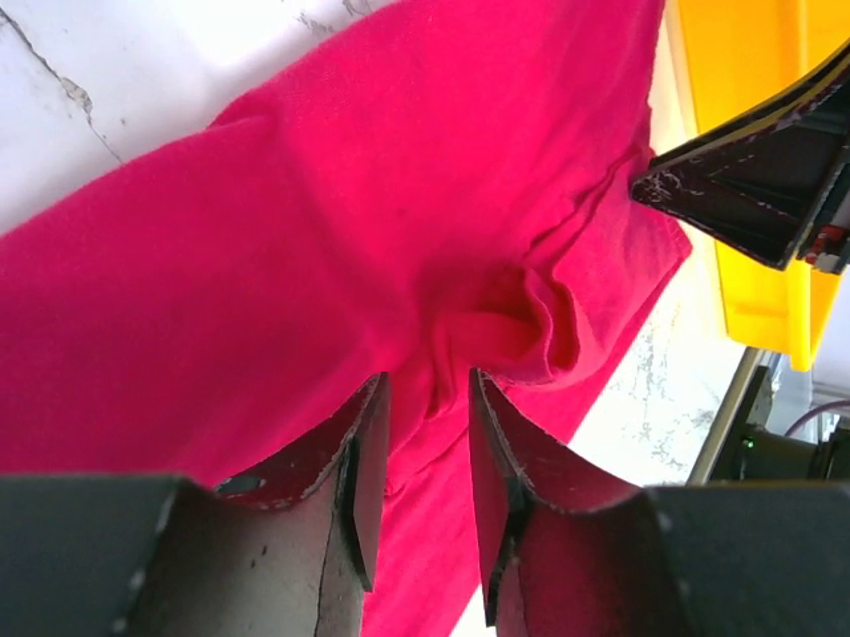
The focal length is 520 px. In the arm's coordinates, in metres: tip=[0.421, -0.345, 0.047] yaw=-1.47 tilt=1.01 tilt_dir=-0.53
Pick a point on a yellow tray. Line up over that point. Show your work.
Yellow tray: at (751, 47)
Where the gripper would land: (377, 373)
Gap right in the image ≈ 0.241 m
Gap up in the image ≈ 0.151 m
Image right, in the arm's axes = (cos(yaw), sin(yaw)) = (cos(-1.47), sin(-1.47)) = (0.101, -0.995)
Image up, in the arm's axes = (-sin(yaw), cos(yaw)) = (0.995, 0.101)
Move = gap right * image right + gap up * image up = 0.241 * (0.101, -0.995) + 0.151 * (0.995, 0.101) = (0.175, -0.225) m
New position = tip + move = (0.421, -0.345) + (0.175, -0.225) = (0.596, -0.570) m
Distance to move = sqrt(0.175^2 + (-0.225)^2) = 0.285 m
Lined up before the move (within 0.02 m)? 0.285 >= 0.02, so no
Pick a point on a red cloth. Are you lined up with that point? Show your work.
Red cloth: at (408, 209)
Where the gripper would land: (377, 373)
Gap right in the image ≈ 0.011 m
Gap up in the image ≈ 0.052 m
Image right, in the arm's axes = (cos(yaw), sin(yaw)) = (cos(-1.47), sin(-1.47)) = (0.101, -0.995)
Image up, in the arm's axes = (-sin(yaw), cos(yaw)) = (0.995, 0.101)
Move = gap right * image right + gap up * image up = 0.011 * (0.101, -0.995) + 0.052 * (0.995, 0.101) = (0.053, -0.006) m
New position = tip + move = (0.421, -0.345) + (0.053, -0.006) = (0.474, -0.351) m
Distance to move = sqrt(0.053^2 + (-0.006)^2) = 0.053 m
Lined up (within 0.02 m)? 0.053 >= 0.02, so no
